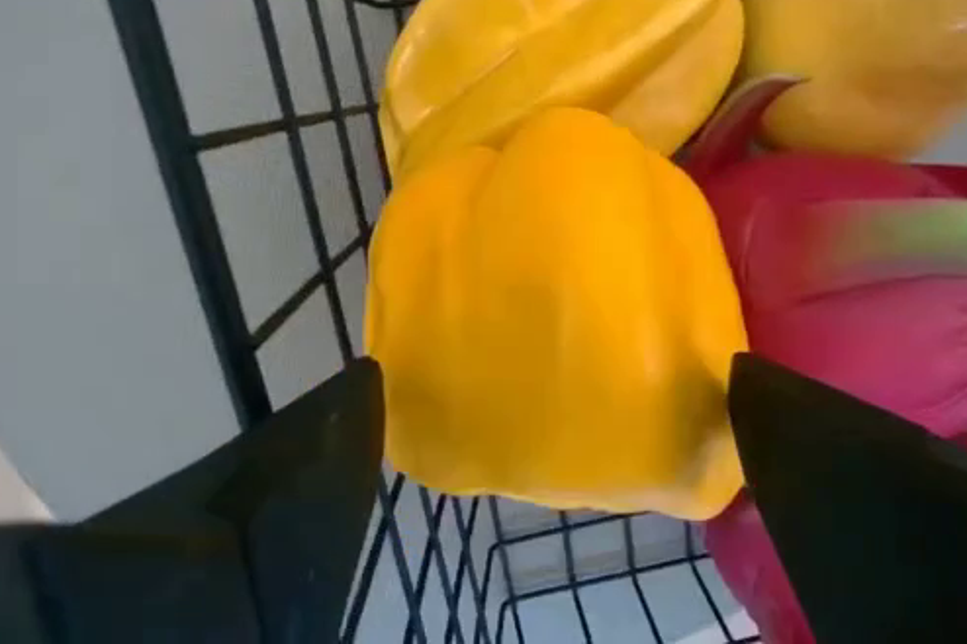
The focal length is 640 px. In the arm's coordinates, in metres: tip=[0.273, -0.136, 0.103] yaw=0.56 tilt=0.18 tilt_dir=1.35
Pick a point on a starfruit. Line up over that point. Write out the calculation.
Starfruit: at (547, 28)
Going straight down, the gripper lands at: (545, 399)
Error right in the picture ≈ 0.012 m
Error up in the picture ≈ 0.070 m
Picture right, in the arm's axes = (cos(yaw), sin(yaw)) = (cos(0.56), sin(0.56)) = (0.847, 0.531)
Picture up, in the arm's axes = (-sin(yaw), cos(yaw)) = (-0.531, 0.847)
Move = error right × picture right + error up × picture up = 0.012 × (0.847, 0.531) + 0.070 × (-0.531, 0.847) = (-0.027, 0.066) m
Goal = tip + move = (0.273, -0.136) + (-0.027, 0.066) = (0.246, -0.070) m
Length of the move = √((-0.027)² + 0.066²) = 0.071 m
Already lined up (within 0.02 m)? 0.071 ≥ 0.02, so no
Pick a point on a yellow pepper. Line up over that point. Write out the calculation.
Yellow pepper: at (547, 312)
Going straight down, the gripper lands at: (545, 399)
Error right in the picture ≈ 0.000 m
Error up in the picture ≈ 0.015 m
Picture right, in the arm's axes = (cos(yaw), sin(yaw)) = (cos(0.56), sin(0.56)) = (0.847, 0.531)
Picture up, in the arm's axes = (-sin(yaw), cos(yaw)) = (-0.531, 0.847)
Move = error right × picture right + error up × picture up = 0.000 × (0.847, 0.531) + 0.015 × (-0.531, 0.847) = (-0.008, 0.013) m
Goal = tip + move = (0.273, -0.136) + (-0.008, 0.013) = (0.265, -0.123) m
Length of the move = √((-0.008)² + 0.013²) = 0.015 m
Already lined up (within 0.02 m)? 0.015 < 0.02, so yes
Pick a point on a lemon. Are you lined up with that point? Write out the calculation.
Lemon: at (899, 28)
Going straight down, the gripper lands at: (545, 399)
Error right in the picture ≈ 0.092 m
Error up in the picture ≈ 0.070 m
Picture right, in the arm's axes = (cos(yaw), sin(yaw)) = (cos(0.56), sin(0.56)) = (0.847, 0.531)
Picture up, in the arm's axes = (-sin(yaw), cos(yaw)) = (-0.531, 0.847)
Move = error right × picture right + error up × picture up = 0.092 × (0.847, 0.531) + 0.070 × (-0.531, 0.847) = (0.041, 0.108) m
Goal = tip + move = (0.273, -0.136) + (0.041, 0.108) = (0.314, -0.028) m
Length of the move = √(0.041² + 0.108²) = 0.116 m
Lined up (within 0.02 m)? 0.116 ≥ 0.02, so no
